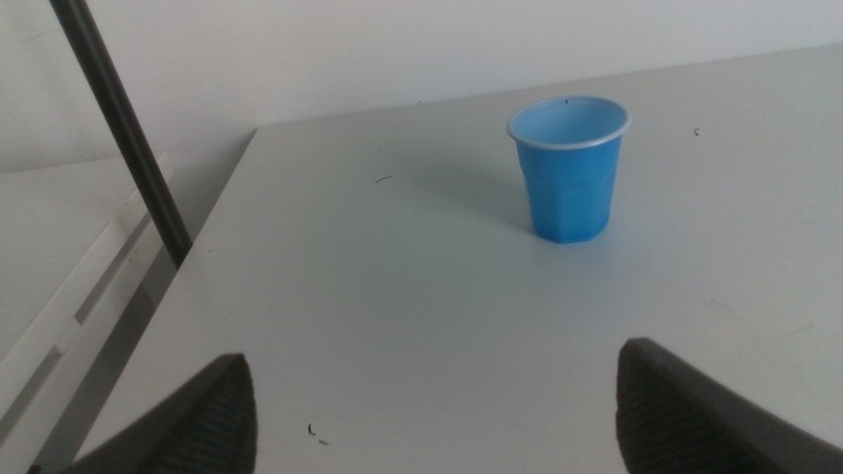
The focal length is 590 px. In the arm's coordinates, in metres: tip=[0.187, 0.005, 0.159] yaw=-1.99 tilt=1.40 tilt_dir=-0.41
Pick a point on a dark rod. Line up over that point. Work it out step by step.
Dark rod: at (162, 202)
Where the gripper would land: below the picture
Error right in the picture ≈ -0.202 m
Error up in the picture ≈ 0.303 m
Picture right, in the arm's axes = (cos(yaw), sin(yaw)) = (cos(-1.99), sin(-1.99)) = (-0.407, -0.913)
Picture up, in the arm's axes = (-sin(yaw), cos(yaw)) = (0.913, -0.407)
Move = error right × picture right + error up × picture up = -0.202 × (-0.407, -0.913) + 0.303 × (0.913, -0.407) = (0.359, 0.061) m
Goal = tip + move = (0.187, 0.005) + (0.359, 0.061) = (0.546, 0.066) m
Distance to move = √(0.359² + 0.061²) = 0.364 m
Already lined up (within 0.02 m)? 0.364 ≥ 0.02, so no
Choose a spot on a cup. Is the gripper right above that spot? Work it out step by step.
Cup: at (567, 131)
Where the gripper would land: below the picture
Error right in the picture ≈ 0.087 m
Error up in the picture ≈ 0.283 m
Picture right, in the arm's axes = (cos(yaw), sin(yaw)) = (cos(-1.99), sin(-1.99)) = (-0.407, -0.913)
Picture up, in the arm's axes = (-sin(yaw), cos(yaw)) = (0.913, -0.407)
Move = error right × picture right + error up × picture up = 0.087 × (-0.407, -0.913) + 0.283 × (0.913, -0.407) = (0.223, -0.195) m
Goal = tip + move = (0.187, 0.005) + (0.223, -0.195) = (0.410, -0.190) m
Distance to move = √(0.223² + (-0.195)²) = 0.296 m
Lined up (within 0.02 m)? 0.296 ≥ 0.02, so no
